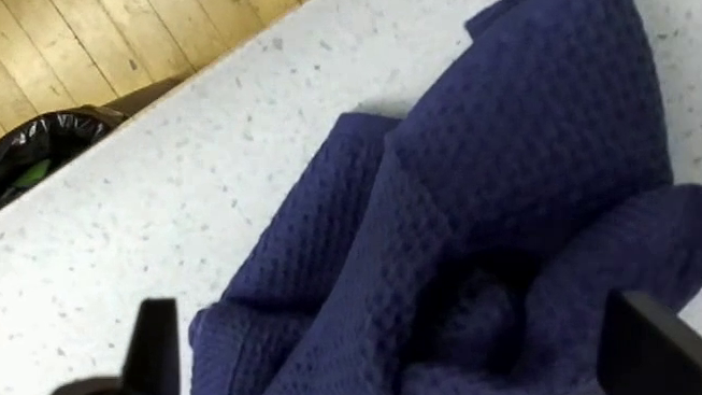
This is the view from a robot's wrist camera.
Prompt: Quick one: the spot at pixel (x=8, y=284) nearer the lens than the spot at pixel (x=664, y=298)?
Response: No.

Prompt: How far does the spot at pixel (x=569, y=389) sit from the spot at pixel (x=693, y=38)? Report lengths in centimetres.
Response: 13.8 centimetres.

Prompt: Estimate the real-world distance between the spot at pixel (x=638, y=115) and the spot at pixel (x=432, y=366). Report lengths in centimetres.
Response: 8.3 centimetres.

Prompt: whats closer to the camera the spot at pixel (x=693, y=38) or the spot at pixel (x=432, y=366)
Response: The spot at pixel (x=432, y=366).

